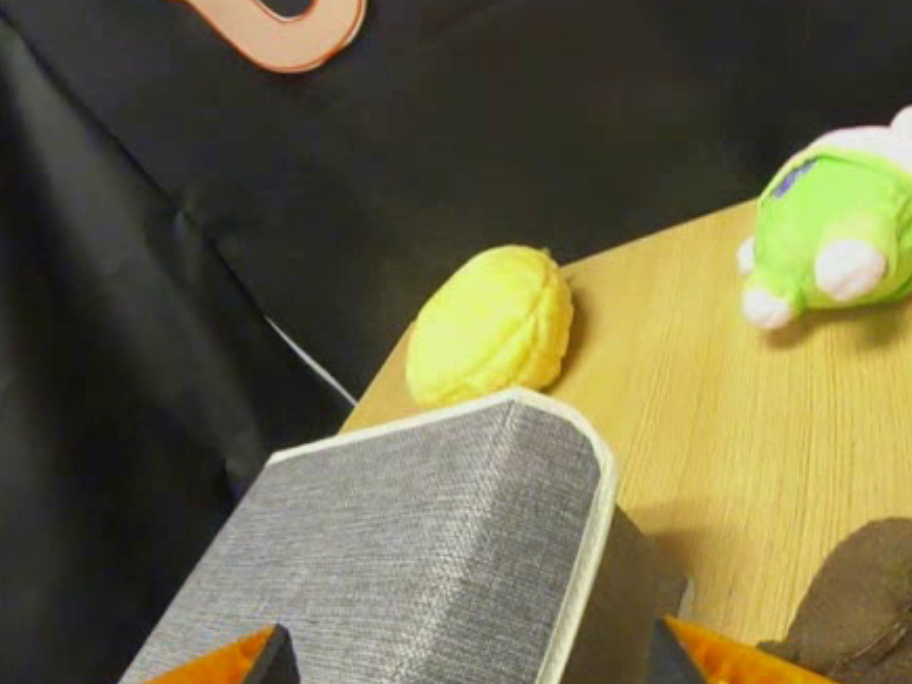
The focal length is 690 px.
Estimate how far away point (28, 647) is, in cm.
76.7
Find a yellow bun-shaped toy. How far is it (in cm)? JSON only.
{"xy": [488, 327], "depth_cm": 56.4}
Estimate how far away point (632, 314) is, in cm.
60.2
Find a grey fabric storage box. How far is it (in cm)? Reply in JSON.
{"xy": [413, 616], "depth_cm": 20.6}
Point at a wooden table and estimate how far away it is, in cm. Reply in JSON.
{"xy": [787, 406], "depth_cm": 40.3}
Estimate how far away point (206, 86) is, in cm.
89.8
